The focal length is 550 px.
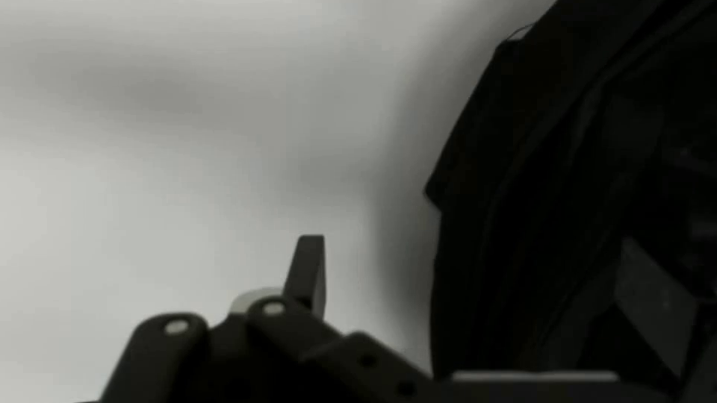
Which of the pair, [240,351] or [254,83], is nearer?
[240,351]

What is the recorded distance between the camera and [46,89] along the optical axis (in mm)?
222

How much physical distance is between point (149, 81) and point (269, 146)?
0.058 metres

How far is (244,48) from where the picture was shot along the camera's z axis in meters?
0.229

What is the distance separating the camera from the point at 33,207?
0.812 ft

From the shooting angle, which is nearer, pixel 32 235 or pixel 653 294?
pixel 653 294

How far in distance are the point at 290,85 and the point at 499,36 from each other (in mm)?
98

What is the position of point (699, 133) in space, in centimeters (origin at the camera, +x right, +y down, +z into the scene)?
(11.2, -2.3, 17.7)

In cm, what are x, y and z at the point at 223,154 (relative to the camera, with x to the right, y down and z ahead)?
(-6.2, -2.2, 25.4)

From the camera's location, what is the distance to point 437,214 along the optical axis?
29.7 centimetres

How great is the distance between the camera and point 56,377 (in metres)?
0.302

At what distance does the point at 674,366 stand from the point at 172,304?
0.778 feet

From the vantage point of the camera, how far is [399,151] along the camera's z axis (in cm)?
27.1

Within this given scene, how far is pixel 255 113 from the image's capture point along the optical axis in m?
0.246

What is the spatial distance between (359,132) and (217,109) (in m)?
0.066

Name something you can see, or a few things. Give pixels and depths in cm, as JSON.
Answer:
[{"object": "backpack", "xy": [600, 181], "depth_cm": 18.9}]

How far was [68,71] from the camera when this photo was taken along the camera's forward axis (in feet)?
0.721
